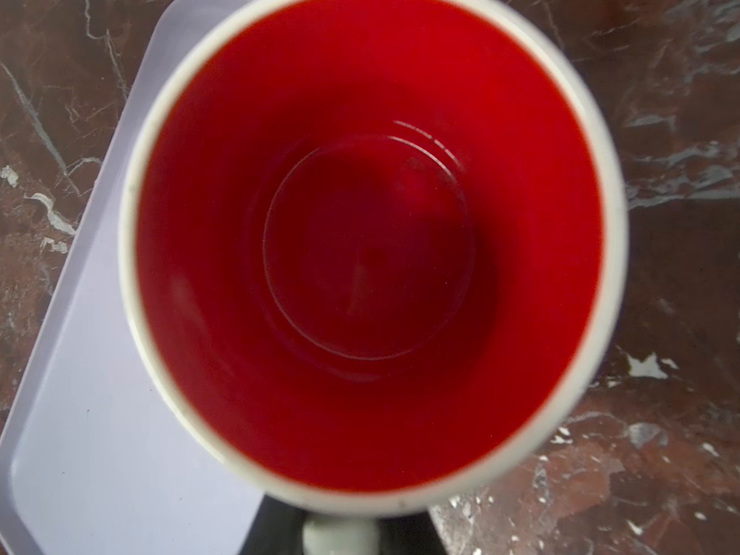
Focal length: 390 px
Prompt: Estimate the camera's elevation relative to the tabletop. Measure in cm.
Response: 19.0 cm

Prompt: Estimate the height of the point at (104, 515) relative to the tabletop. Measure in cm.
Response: 0.0 cm

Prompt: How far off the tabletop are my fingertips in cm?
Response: 9.8 cm

